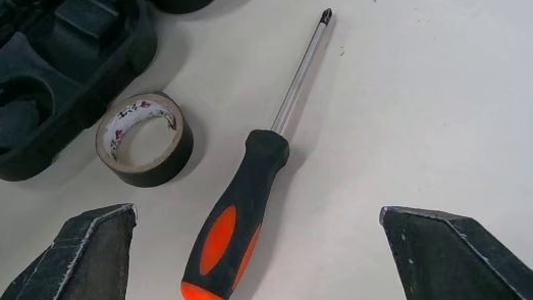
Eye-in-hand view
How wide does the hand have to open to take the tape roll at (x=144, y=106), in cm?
That'd be about 4.7 cm.
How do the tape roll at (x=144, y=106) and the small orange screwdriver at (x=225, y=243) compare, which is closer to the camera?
the small orange screwdriver
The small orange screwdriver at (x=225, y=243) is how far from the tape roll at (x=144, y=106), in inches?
3.8 in or so.
